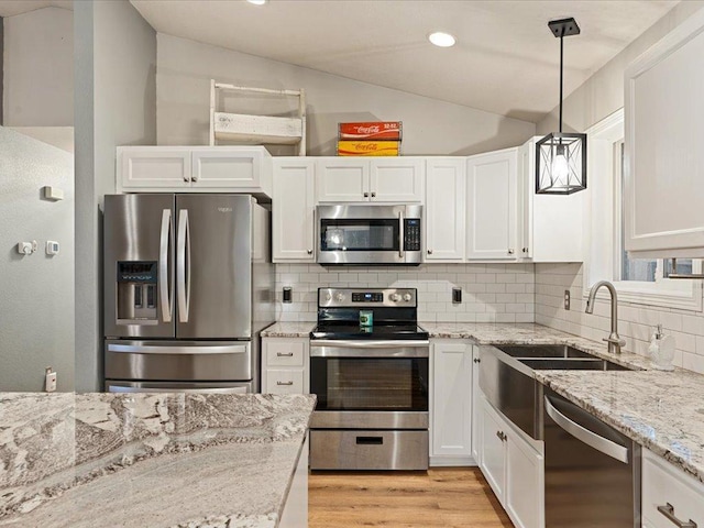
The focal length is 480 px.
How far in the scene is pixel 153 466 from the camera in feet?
3.24

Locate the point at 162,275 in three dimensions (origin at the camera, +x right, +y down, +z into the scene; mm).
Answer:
(-1100, 67, 2789)

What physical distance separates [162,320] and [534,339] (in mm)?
2188

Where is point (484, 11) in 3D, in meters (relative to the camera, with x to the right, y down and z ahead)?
(0.64, -1.22, 2.32)

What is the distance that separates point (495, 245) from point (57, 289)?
3.45 metres

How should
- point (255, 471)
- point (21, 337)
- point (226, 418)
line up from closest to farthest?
point (255, 471)
point (226, 418)
point (21, 337)

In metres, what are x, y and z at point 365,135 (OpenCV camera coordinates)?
(0.10, -0.90, 3.37)

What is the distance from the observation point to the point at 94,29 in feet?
8.89

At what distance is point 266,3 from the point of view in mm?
2781

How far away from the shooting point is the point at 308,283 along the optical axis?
369cm

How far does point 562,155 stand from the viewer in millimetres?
2301

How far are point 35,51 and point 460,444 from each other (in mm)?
4174

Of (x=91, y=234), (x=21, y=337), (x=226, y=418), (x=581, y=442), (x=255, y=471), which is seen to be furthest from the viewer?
(x=21, y=337)

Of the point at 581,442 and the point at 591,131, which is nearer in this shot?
the point at 581,442

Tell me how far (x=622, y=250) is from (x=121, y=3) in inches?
135

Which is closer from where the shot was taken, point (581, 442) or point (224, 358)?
point (581, 442)

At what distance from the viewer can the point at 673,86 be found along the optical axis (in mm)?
1523

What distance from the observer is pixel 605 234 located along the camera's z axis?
2902mm

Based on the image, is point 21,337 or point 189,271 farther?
point 21,337

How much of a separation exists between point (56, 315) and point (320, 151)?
252 cm

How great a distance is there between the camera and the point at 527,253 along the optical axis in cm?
305

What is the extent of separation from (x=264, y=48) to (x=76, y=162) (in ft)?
5.06

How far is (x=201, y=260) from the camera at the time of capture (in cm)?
282
